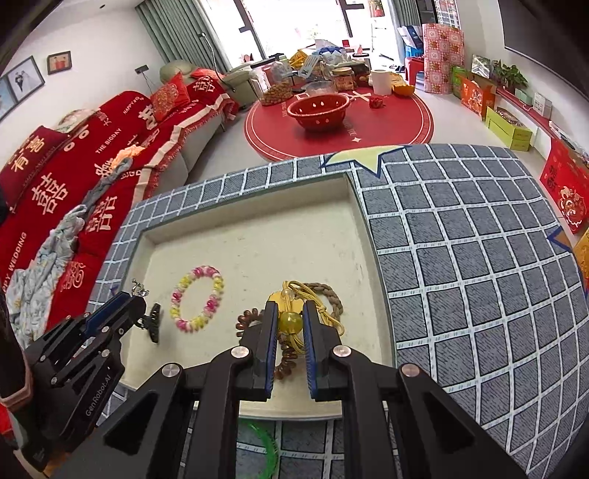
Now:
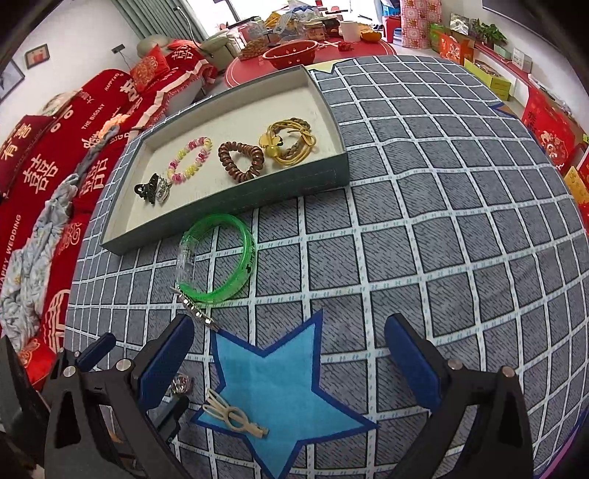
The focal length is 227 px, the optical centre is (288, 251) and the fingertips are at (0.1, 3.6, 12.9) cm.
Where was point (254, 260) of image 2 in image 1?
[277, 462]
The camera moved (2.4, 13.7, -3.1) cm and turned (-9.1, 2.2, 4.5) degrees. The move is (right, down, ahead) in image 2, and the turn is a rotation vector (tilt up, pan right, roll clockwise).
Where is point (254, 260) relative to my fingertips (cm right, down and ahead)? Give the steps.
Match in image 1: (277, 462)
Lens distortion: too large to triangulate
Depth ~ 17.4 cm
Right of the camera = (x - centre x) * depth / focal length = (254 - 288) * 17.4 / 227 = -2.6 cm
Down from the camera = (y - centre y) * depth / focal length = (260 - 251) * 17.4 / 227 = 0.7 cm
From the fingertips = (right, down, depth) - fingertips = (-2.6, 0.7, 17.4) - (0.1, 3.6, 12.9) = (-2.7, -2.9, 4.5) cm
Between the fingers? no
